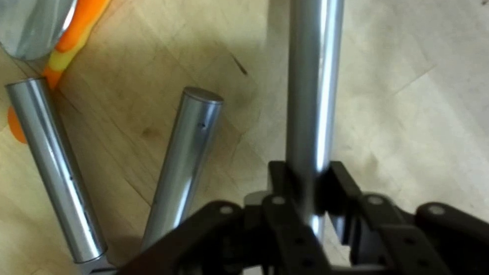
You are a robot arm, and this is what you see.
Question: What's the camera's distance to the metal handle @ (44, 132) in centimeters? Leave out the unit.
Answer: 17.8

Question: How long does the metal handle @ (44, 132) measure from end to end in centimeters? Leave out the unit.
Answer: 9.8

